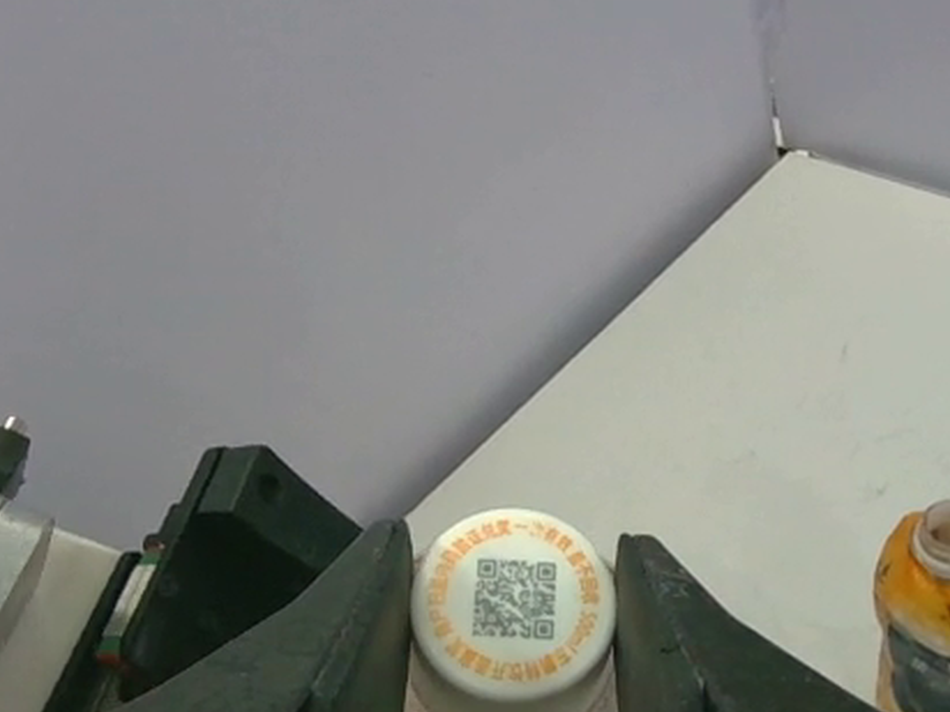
Question: Suppose the picture is mirrored left-to-right. Is the orange bottle located at (944, 586) then to the right or left of the printed code?
Answer: left

Question: Using clock directions with 12 straight ahead, is the orange bottle located at (944, 586) nearer 3 o'clock or 9 o'clock for someone in front of the camera facing it?
Answer: 9 o'clock

Question: Which of the orange bottle located at (944, 586) or the printed code could the wrist camera touch with a shorter straight move?
Answer: the printed code

